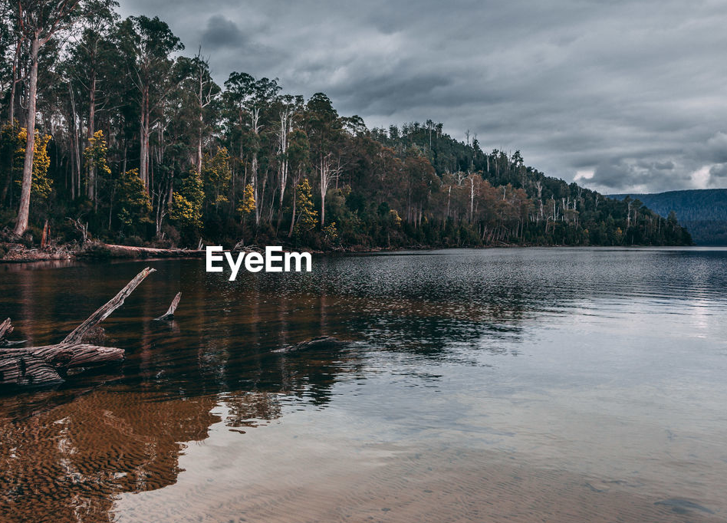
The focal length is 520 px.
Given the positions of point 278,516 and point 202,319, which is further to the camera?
point 202,319

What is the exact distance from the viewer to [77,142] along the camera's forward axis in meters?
62.3

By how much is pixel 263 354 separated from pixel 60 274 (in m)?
25.8

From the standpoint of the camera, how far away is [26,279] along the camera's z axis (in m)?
28.7

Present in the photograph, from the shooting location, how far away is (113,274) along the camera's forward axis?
3373 cm

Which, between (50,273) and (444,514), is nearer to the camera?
(444,514)

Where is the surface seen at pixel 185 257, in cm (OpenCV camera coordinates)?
(-2042, -50, 5889)

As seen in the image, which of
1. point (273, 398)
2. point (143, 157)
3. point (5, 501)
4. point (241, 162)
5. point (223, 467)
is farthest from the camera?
point (241, 162)

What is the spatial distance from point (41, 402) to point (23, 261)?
41.5 m

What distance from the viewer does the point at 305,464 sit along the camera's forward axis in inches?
261

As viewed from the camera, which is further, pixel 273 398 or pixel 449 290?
pixel 449 290

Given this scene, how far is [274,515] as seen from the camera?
5.27 metres

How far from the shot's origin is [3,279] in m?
28.4

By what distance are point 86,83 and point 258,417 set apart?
67.0 m

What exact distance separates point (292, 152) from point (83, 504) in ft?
246

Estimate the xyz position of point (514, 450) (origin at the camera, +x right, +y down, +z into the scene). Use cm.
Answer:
(206, 260, 740)

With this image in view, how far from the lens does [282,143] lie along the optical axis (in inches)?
3037

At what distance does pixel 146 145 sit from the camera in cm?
6144

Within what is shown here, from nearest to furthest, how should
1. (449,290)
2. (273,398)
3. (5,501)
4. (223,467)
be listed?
1. (5,501)
2. (223,467)
3. (273,398)
4. (449,290)

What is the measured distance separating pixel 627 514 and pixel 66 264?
45.8m

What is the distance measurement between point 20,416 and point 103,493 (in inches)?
135

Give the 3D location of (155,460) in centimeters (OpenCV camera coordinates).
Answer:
(-265, 252, 649)

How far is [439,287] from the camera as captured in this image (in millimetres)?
31778
